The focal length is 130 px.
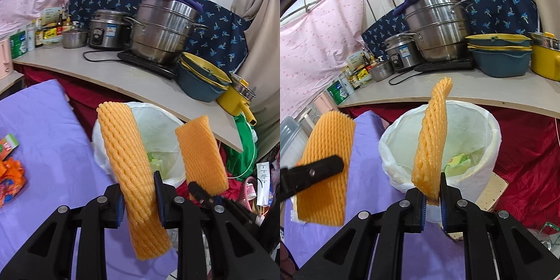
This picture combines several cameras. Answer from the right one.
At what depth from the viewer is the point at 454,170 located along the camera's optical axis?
1.045 ft

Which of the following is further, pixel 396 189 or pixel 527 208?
pixel 527 208

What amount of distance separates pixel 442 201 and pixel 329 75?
132.1 centimetres

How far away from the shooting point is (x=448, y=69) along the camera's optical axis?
1.708ft

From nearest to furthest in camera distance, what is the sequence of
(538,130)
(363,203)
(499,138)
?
(499,138) < (363,203) < (538,130)

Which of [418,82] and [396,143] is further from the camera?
[418,82]

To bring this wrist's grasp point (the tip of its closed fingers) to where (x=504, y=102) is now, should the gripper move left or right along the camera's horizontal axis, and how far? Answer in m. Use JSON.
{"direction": "right", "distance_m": 0.175}

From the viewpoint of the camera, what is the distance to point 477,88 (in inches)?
12.93

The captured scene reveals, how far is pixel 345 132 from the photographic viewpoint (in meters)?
0.147

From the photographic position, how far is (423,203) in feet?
0.268

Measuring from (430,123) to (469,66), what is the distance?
456 mm

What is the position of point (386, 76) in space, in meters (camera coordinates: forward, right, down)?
(0.839, -0.238, -0.437)

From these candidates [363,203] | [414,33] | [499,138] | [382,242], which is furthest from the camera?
[414,33]

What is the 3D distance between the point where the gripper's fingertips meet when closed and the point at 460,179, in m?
0.071

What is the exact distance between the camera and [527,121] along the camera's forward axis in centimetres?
32.8

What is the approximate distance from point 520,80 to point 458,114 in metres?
0.248

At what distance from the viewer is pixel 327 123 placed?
136 mm

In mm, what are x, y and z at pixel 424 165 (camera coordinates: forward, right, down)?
(78, 3, 15)

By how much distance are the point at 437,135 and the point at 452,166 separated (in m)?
0.254

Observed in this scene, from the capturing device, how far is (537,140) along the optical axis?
0.346 meters

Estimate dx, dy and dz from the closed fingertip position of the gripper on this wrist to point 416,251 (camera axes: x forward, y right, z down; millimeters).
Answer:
(24, -25, 127)

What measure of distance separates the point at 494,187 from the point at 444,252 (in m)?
0.304

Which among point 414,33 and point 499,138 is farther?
point 414,33

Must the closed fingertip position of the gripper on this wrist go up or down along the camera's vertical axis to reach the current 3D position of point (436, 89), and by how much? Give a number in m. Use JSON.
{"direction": "up", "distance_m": 0.092}

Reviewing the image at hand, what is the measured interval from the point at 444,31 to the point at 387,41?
43.5 cm

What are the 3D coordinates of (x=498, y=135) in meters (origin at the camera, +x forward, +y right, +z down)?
(0.210, 0.141, -0.009)

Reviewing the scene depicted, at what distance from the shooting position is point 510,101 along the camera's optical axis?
245mm
